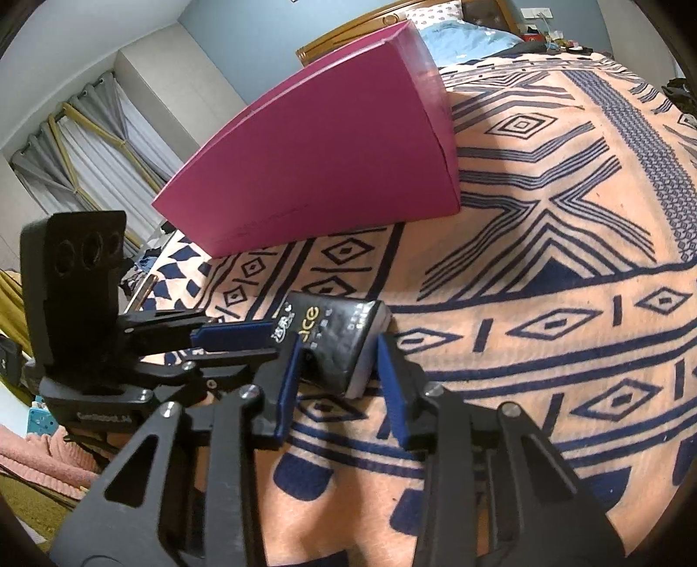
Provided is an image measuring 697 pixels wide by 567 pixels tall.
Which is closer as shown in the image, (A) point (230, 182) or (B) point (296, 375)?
(B) point (296, 375)

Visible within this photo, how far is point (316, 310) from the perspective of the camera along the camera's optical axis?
0.136 m

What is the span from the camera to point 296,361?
3.89 inches

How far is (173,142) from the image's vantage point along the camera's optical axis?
2003 mm

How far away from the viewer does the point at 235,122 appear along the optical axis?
1.108ft

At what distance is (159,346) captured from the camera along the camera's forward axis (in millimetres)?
144

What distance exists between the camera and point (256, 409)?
0.236 ft

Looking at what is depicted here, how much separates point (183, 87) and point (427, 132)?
2.774 m

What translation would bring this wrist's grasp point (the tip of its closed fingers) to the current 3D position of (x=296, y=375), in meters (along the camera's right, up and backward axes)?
(-0.016, -0.002, 0.035)

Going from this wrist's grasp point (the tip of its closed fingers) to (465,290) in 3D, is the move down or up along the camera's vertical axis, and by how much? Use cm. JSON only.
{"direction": "up", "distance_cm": 2.9}

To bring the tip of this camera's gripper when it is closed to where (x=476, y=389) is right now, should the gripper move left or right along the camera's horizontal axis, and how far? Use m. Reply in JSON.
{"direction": "right", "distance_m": 0.053}

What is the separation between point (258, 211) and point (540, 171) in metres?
0.206

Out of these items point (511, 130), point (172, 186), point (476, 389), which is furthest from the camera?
point (172, 186)

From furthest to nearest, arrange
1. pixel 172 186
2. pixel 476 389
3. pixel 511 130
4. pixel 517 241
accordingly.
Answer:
pixel 172 186, pixel 511 130, pixel 517 241, pixel 476 389

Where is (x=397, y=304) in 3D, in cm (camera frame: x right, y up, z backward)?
(3.0, -1.6, -13.4)

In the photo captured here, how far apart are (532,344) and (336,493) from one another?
0.338 ft

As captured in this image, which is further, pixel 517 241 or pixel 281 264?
pixel 281 264

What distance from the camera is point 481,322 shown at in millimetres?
103

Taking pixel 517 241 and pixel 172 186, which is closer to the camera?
pixel 517 241

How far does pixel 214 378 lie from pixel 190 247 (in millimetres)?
356

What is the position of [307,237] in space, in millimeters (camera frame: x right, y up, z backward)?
(-25, 29, -213)

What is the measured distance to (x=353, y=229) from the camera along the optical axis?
18.8 cm

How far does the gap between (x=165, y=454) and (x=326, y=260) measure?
0.506 ft

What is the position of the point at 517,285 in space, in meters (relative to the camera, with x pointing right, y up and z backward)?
(0.081, -0.006, -0.102)

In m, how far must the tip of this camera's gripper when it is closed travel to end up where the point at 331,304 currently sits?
0.022

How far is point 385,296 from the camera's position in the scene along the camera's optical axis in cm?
14.1

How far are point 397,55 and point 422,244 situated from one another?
102mm
